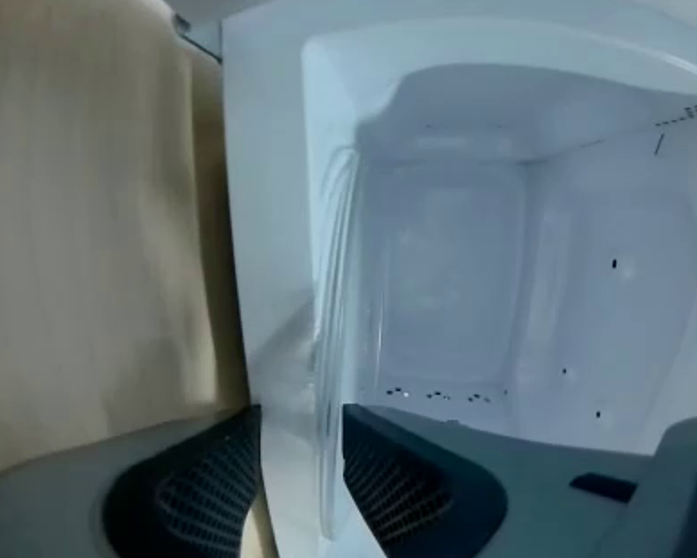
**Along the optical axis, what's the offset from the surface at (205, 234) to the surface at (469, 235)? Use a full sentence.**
The extra depth of the surface at (469, 235) over the surface at (205, 234) is 212 millimetres.

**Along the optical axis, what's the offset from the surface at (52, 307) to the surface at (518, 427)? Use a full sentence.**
The extra depth of the surface at (518, 427) over the surface at (52, 307) is 235 millimetres.

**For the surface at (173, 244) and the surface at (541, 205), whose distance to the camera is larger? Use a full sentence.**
Given the surface at (173, 244) and the surface at (541, 205), the farther one from the lens is the surface at (541, 205).

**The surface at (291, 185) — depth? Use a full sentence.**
From where the picture was taken, the surface at (291, 185) is about 79 millimetres away.

